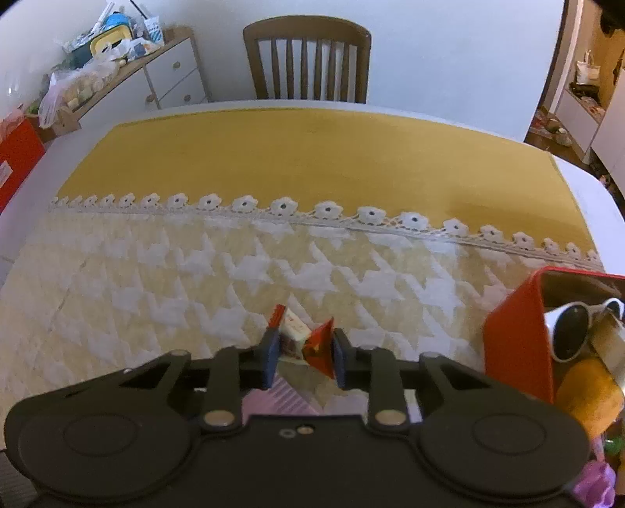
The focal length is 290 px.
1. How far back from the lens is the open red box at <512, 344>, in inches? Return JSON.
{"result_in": 5.0}
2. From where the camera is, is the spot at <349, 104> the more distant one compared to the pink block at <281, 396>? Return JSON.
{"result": true}
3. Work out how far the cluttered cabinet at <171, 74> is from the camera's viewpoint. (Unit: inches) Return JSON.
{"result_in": 27.6}
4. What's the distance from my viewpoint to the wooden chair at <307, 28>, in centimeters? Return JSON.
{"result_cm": 64.8}
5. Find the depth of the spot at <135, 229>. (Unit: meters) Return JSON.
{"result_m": 0.236}
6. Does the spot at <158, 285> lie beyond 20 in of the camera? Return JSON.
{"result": false}
